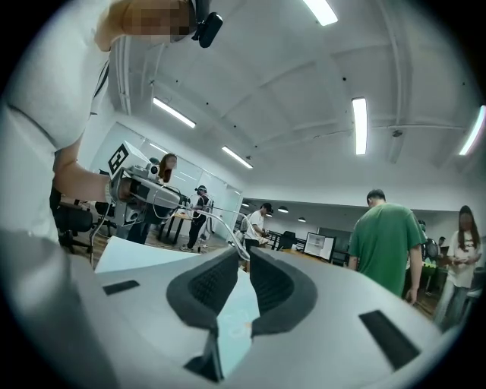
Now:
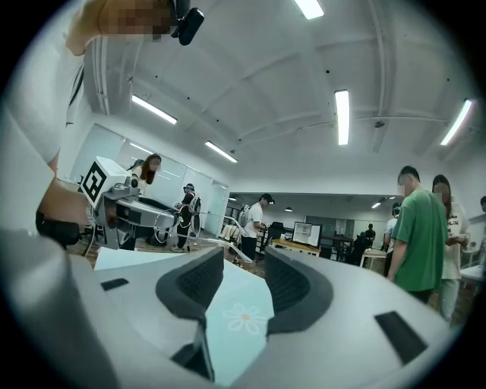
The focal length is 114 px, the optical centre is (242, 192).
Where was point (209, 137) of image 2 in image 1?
[226, 142]
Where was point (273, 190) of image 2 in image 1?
[286, 198]
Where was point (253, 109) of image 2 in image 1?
[270, 116]
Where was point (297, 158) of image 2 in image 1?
[313, 167]
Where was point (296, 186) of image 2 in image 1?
[311, 195]
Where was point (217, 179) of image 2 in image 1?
[231, 184]
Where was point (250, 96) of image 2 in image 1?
[267, 103]
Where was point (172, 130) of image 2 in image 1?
[190, 133]
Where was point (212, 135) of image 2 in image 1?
[229, 140]
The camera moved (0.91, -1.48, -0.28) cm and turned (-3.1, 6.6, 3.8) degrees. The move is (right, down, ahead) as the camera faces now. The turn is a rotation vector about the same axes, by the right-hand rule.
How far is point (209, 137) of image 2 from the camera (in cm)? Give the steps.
Same point in image 1: (226, 142)
Lens distortion: small
With the camera's turn undone = (226, 142) rotated by (3.1, -6.6, -3.8) degrees = (208, 135)
Disparity in y = 135 - 137 = -2 px, too small to triangulate
Estimated depth ≈ 380.9 cm
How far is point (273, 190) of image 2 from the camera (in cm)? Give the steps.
Same point in image 1: (286, 198)
Lens distortion: small
With the camera's turn undone = (286, 198) rotated by (3.1, -6.6, -3.8) degrees = (272, 189)
Disparity in x = 272 - 273 = -1 px, too small to triangulate
Estimated depth ≈ 380.3 cm
